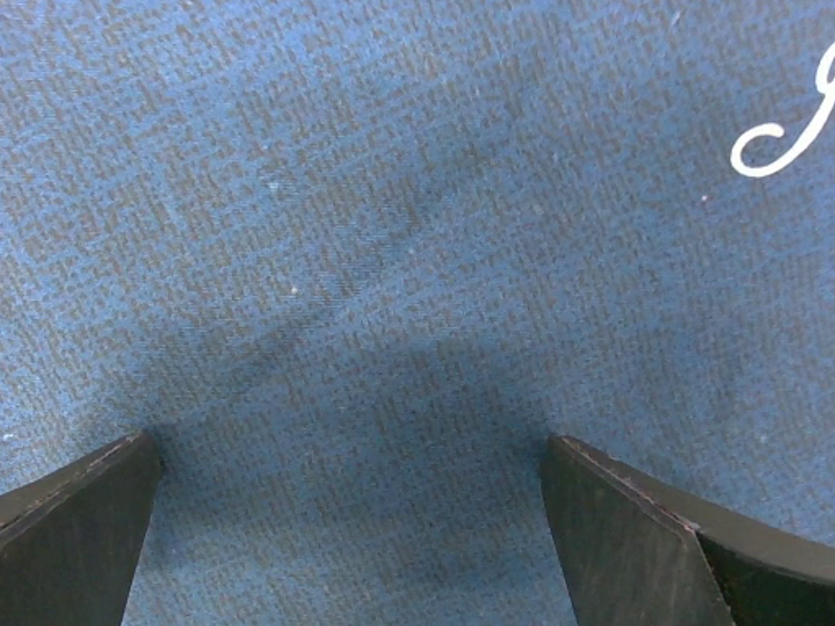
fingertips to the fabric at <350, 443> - 2 millimeters.
